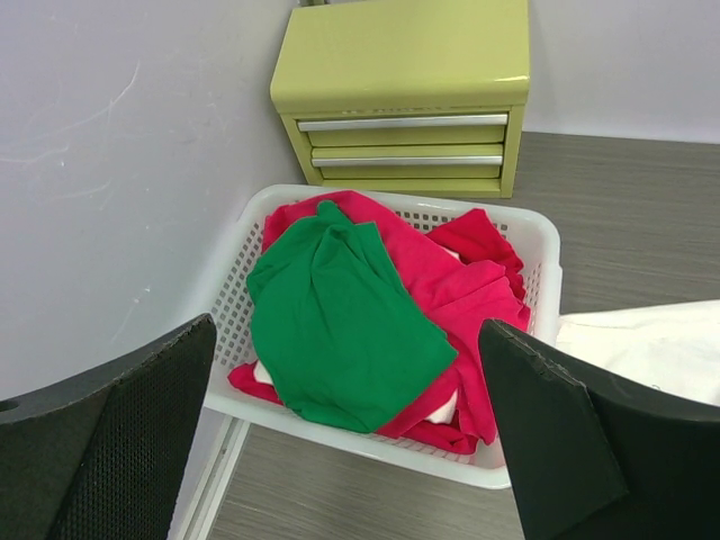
Input: From which side should air be blown at the white cloth at x=664, y=348 to move it toward the photo's middle, left or right?
Output: Right
Input: Taking min over x of the image's centre point and the white cloth at x=664, y=348, which would be picked, the object or the centre?
Output: The centre
